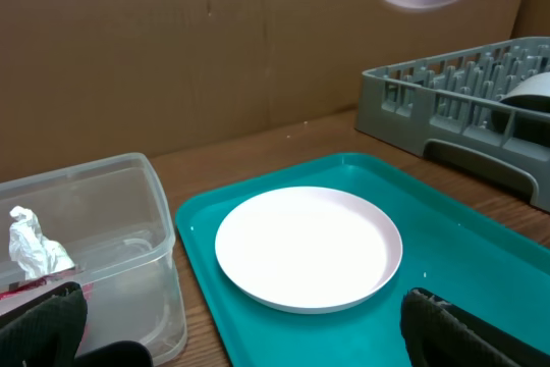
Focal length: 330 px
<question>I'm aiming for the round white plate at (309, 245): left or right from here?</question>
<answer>Right.</answer>
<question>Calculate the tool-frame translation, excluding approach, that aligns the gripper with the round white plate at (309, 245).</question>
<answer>Right: 6.8 cm, down: 14.1 cm.</answer>
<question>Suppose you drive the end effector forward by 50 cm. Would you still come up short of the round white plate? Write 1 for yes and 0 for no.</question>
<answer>0</answer>
